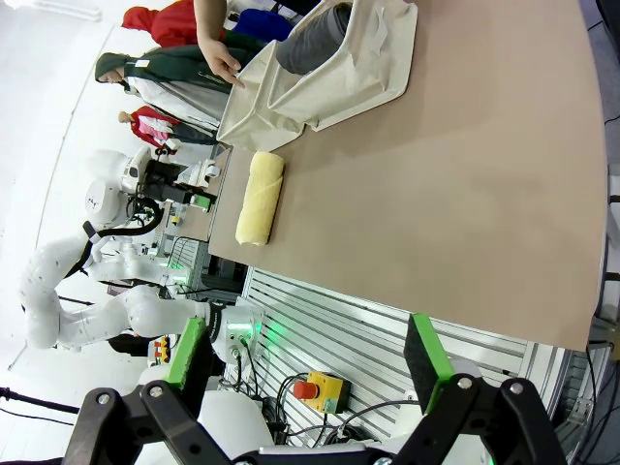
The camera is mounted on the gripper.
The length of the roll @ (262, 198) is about 8.4 inches.
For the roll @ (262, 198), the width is 3.0 inches.
